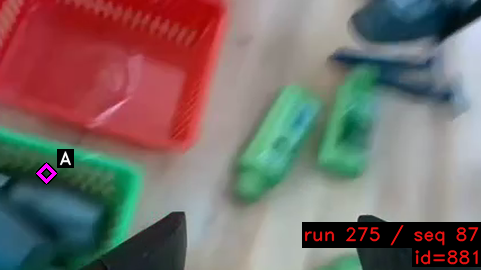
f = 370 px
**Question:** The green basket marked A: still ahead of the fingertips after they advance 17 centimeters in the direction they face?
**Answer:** No

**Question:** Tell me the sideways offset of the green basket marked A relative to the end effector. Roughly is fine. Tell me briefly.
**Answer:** Roughly 12 centimeters left for the green basket marked A.

